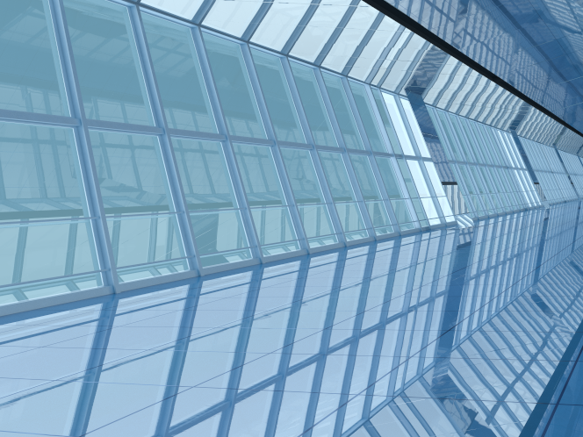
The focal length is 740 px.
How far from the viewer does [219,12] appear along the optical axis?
12464mm

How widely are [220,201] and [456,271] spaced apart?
2964 cm

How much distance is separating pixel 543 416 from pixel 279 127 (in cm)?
3545

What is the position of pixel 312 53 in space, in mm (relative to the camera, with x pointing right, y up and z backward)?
(458, 3655, -16964)

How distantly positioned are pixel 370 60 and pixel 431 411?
1366cm

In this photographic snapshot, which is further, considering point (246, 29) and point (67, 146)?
point (67, 146)

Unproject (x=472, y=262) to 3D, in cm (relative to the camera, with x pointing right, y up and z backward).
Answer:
(267, -61, -1166)

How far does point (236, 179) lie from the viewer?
14188 mm

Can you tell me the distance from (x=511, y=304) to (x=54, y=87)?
44817 mm

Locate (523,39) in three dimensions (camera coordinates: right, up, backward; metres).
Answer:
(4.48, 3.31, -13.94)

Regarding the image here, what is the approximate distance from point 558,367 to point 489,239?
12.8 meters

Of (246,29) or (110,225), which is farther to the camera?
(110,225)

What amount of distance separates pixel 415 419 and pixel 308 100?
120 ft

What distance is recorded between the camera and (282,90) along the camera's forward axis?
39926mm

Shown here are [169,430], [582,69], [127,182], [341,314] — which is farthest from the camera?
[127,182]

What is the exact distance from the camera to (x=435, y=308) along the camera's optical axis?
7.29 meters

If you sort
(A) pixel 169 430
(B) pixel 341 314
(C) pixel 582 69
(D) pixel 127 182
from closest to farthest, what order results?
1. (A) pixel 169 430
2. (B) pixel 341 314
3. (C) pixel 582 69
4. (D) pixel 127 182

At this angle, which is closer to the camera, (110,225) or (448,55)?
(448,55)

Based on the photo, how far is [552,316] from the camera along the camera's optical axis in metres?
6.46

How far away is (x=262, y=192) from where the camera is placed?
38.1m

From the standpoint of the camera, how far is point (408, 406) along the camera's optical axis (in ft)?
13.4

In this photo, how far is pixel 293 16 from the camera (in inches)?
465

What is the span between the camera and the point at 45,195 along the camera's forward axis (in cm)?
4742
